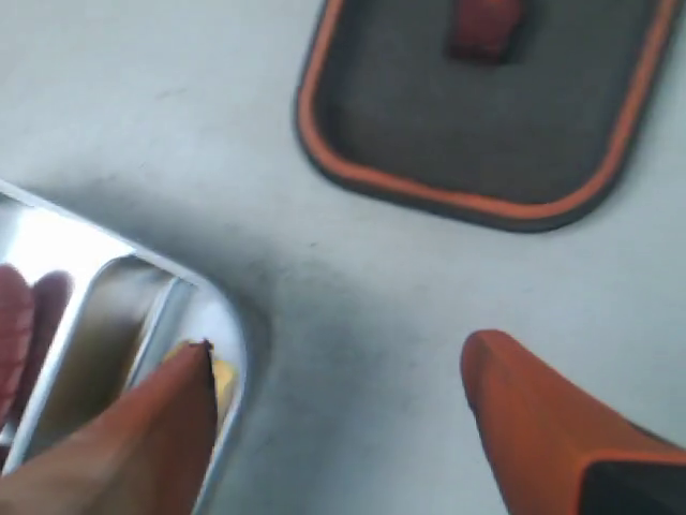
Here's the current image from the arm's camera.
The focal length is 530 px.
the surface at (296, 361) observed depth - 0.257 m
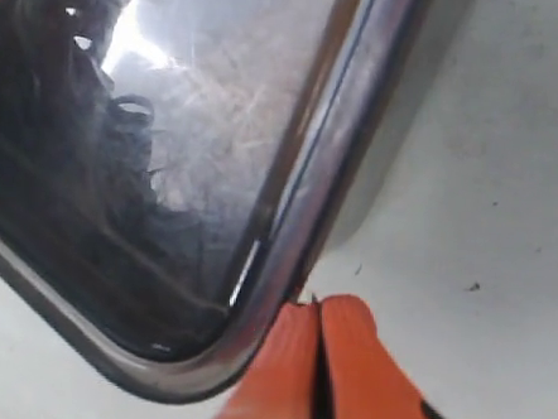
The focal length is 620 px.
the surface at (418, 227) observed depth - 0.193 m
